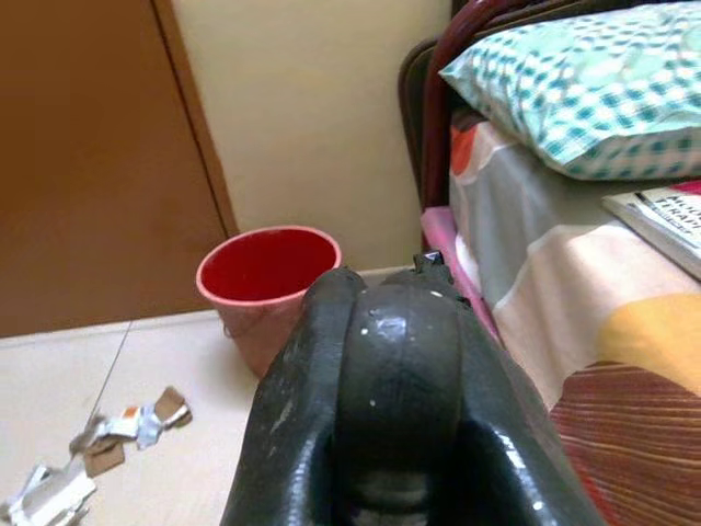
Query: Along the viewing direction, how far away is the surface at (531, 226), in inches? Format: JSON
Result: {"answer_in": 21.5}
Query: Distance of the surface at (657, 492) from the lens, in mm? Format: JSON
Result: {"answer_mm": 355}
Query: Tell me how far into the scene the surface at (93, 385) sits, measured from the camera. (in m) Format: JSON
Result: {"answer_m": 1.083}
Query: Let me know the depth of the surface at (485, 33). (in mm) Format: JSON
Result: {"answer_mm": 764}
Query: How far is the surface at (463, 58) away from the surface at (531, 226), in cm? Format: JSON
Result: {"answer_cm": 35.3}
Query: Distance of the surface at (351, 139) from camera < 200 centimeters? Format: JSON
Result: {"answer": true}
